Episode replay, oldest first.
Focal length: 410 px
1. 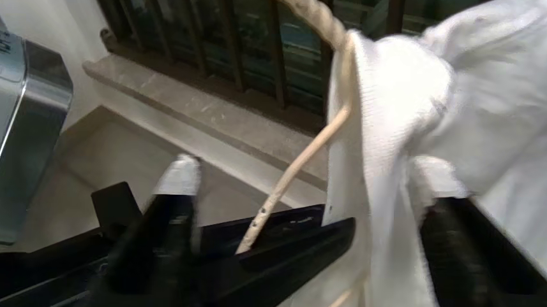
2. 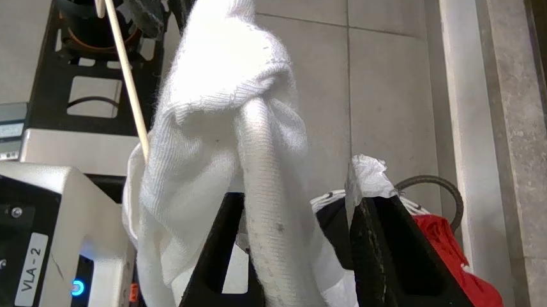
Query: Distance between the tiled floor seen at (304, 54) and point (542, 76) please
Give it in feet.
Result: about 1.9 ft
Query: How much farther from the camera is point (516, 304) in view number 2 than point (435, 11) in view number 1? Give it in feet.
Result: 0.4 ft
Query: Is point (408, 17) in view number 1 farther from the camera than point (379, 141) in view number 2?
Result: no
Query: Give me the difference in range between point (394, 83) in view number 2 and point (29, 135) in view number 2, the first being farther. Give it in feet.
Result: about 2.3 ft
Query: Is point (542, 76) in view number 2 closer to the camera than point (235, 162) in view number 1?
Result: yes
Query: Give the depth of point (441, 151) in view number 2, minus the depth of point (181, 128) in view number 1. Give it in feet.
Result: -0.6 ft
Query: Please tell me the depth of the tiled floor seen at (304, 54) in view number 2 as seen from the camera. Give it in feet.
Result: about 3.9 ft
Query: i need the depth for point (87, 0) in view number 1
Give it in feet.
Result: about 4.0 ft
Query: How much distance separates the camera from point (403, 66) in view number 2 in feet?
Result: about 4.0 ft
